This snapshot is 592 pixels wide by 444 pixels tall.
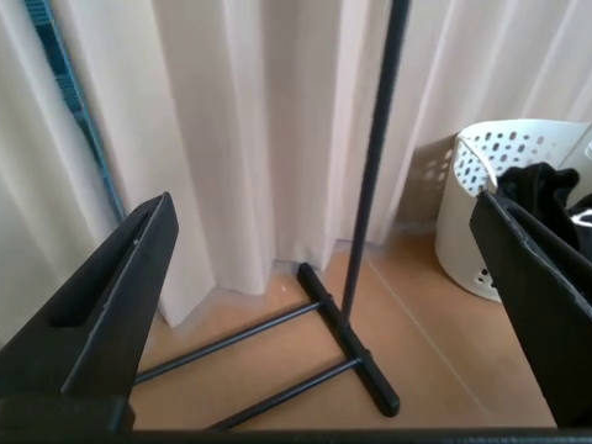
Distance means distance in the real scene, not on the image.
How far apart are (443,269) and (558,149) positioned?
430 millimetres

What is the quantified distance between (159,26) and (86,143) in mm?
197

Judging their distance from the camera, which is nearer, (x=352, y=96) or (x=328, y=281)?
(x=352, y=96)

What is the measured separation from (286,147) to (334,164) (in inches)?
4.11

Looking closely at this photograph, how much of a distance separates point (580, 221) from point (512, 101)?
42.5 centimetres

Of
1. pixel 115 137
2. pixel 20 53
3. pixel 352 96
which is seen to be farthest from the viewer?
pixel 352 96

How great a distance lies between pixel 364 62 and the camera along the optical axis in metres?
0.79

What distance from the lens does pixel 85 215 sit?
624mm

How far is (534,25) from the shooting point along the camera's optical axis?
867mm

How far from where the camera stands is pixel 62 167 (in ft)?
1.84

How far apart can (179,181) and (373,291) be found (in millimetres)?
572

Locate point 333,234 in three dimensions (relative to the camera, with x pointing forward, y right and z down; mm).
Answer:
(1064, 98, 34)

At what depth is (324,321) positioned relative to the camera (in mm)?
966

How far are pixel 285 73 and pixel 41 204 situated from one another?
0.46m

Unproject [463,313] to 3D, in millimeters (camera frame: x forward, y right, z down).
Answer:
(999, 415, 228)

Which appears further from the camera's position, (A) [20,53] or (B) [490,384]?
(B) [490,384]

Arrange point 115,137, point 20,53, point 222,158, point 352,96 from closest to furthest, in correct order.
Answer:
point 20,53 → point 115,137 → point 222,158 → point 352,96

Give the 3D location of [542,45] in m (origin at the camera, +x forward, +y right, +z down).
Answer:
(0.909, 0.558, -0.402)

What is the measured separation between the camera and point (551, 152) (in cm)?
105.8

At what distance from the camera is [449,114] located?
947 mm

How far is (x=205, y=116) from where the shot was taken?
0.65m

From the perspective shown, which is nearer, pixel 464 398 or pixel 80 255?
pixel 80 255

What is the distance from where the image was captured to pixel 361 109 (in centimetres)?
85.6
